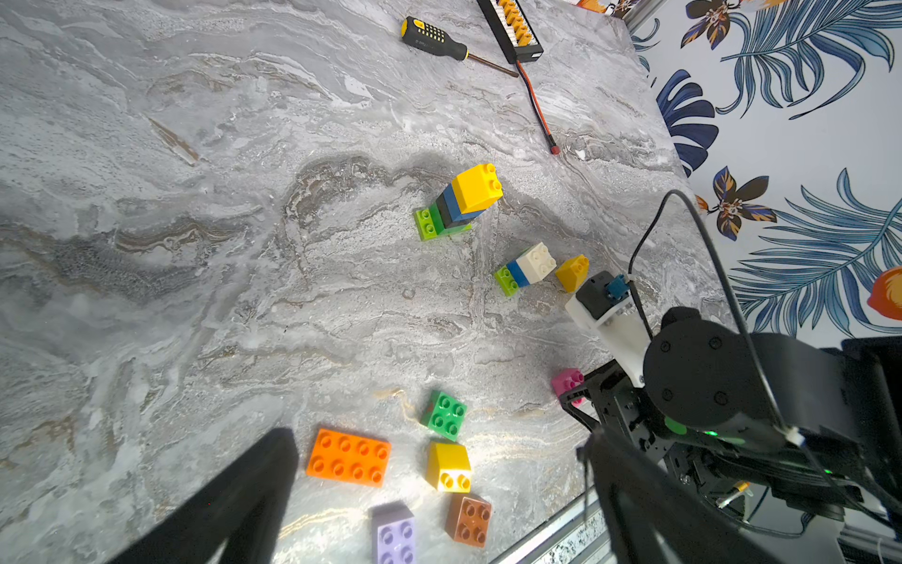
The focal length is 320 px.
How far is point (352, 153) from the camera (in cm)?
34.2
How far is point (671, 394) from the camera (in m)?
0.21
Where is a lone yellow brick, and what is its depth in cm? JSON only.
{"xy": [571, 273], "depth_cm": 40.6}
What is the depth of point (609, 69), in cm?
62.3
